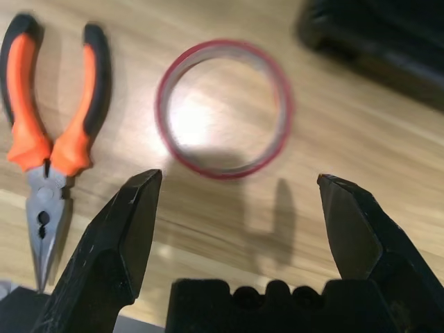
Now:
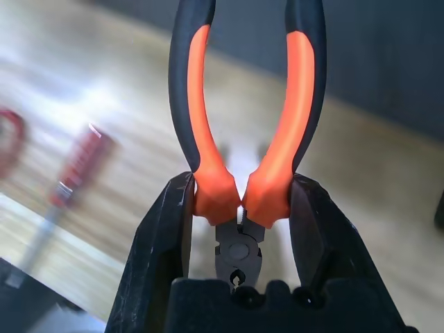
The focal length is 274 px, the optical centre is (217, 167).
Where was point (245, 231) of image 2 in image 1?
moved
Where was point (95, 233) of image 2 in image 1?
out of view
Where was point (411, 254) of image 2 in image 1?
[256, 74]
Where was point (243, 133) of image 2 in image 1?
out of view
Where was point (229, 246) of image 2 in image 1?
moved
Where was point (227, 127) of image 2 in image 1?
out of view
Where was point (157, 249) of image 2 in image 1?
on the gripper
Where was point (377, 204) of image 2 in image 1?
[216, 9]
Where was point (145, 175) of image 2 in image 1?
out of view
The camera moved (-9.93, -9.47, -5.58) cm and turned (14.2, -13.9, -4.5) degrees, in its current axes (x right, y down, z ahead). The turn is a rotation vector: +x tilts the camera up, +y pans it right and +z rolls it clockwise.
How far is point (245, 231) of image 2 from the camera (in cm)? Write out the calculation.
In image 1: it moved, so can't triangulate
Depth by eye: about 12.7 cm
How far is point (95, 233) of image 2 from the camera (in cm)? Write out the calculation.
In image 1: out of view, so can't triangulate
Depth by eye: about 28.5 cm
